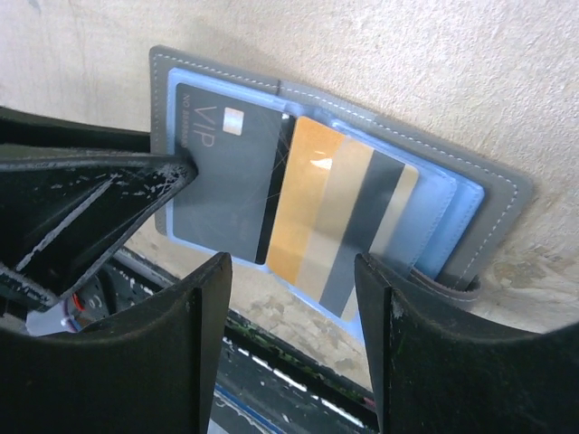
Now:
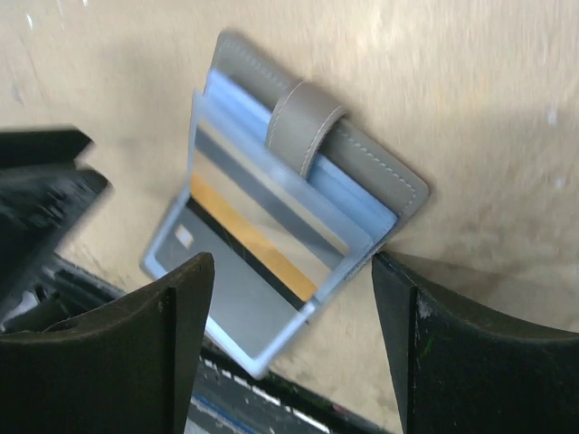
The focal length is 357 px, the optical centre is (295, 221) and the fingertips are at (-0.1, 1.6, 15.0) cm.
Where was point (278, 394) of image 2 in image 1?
[303, 380]
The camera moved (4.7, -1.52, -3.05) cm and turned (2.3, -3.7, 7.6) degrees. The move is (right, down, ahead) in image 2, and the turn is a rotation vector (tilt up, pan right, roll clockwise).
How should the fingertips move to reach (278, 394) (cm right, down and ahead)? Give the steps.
In image 1: (303, 380)
Lens distortion: small
With the camera's turn undone = (303, 380) rotated by (-2.3, 3.7, -7.6) degrees = (349, 394)
Shift in x = 349 - 278 = 71 px
Pixels from centre = 349 - 295 = 54 px
Depth = (focal length · move right - pixels from centre · move ahead) / shift = (357 · 4.7 - 54 · (-3.05)) / 71 = (1677.9 - (-164.7)) / 71 = 1842.6 / 71 = 26.0 cm
Right of the camera ≈ -1.3 cm
Down from the camera ≈ 12.7 cm
From the fingertips = (right, down, depth) - fingertips = (-1.3, 12.7, 26.0) - (-0.1, 1.6, 15.0) = (-1.2, 11.1, 11.0) cm
Between the fingers? no
